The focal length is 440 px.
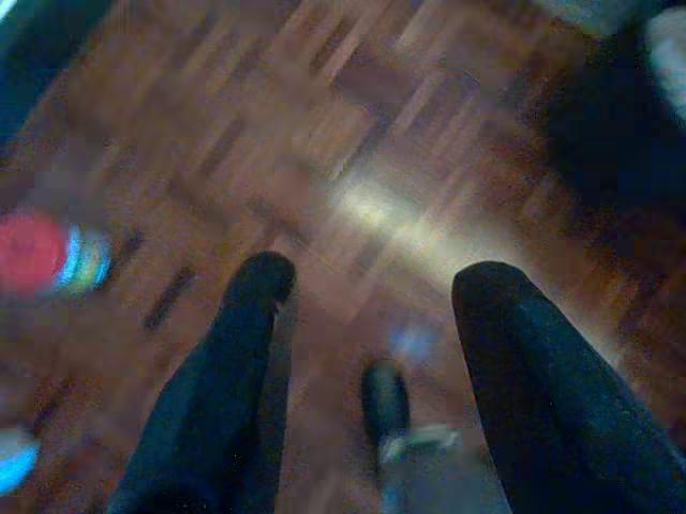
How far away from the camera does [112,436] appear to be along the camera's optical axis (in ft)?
2.241

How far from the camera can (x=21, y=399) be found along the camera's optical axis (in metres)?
0.687

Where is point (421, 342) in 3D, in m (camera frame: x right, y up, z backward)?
(0.118, -0.133, -0.676)

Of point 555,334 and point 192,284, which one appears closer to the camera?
point 555,334

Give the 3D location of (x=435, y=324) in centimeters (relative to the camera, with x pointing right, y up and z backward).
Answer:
(14.0, -10.7, -67.7)

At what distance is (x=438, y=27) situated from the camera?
712mm

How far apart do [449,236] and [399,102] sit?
0.760 ft

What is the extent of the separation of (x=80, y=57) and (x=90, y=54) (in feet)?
0.061

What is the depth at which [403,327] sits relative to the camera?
678mm

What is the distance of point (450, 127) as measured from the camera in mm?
705

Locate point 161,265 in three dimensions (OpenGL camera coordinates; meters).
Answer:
(-0.293, -0.015, -0.700)

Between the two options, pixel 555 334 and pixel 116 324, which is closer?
pixel 555 334

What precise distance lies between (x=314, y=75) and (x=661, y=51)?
47.6 cm

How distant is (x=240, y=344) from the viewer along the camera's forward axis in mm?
64

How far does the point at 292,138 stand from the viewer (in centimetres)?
70.7

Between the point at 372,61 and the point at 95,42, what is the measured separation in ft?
1.604

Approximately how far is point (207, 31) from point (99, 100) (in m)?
0.223

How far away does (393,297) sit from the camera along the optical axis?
0.682m

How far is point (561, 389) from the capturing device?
0.061 metres

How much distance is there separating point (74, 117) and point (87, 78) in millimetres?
73
